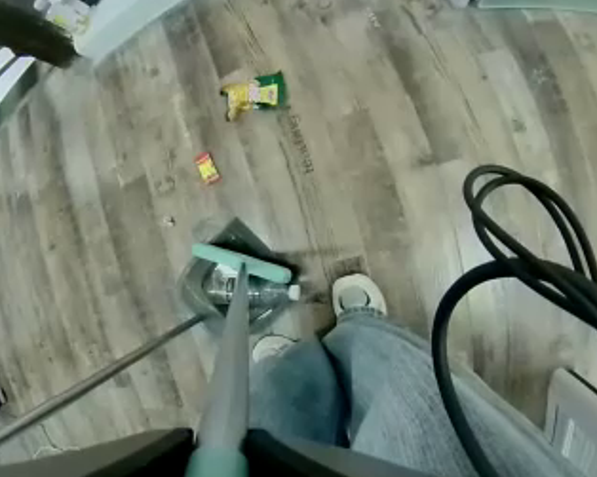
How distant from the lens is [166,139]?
78.4 cm

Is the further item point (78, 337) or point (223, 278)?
point (78, 337)

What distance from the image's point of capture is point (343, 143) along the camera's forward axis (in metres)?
0.71

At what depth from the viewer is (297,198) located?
0.72 m

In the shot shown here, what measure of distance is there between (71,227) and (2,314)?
844 mm

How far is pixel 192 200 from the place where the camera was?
0.77 meters

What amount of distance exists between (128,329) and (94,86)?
892 millimetres

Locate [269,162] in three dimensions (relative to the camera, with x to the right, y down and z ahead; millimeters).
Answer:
(-70, -193, 736)

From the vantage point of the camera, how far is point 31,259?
91.3cm

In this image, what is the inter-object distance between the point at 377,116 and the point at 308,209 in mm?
274

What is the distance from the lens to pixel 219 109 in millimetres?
755

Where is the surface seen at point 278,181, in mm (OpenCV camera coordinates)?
(-47, -143, 732)

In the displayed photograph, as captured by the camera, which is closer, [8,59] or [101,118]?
[101,118]

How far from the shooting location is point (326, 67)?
708 millimetres

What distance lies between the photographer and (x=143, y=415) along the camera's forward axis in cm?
82.2

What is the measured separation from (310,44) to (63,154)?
3.042 ft

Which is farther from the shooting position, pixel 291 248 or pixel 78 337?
pixel 78 337
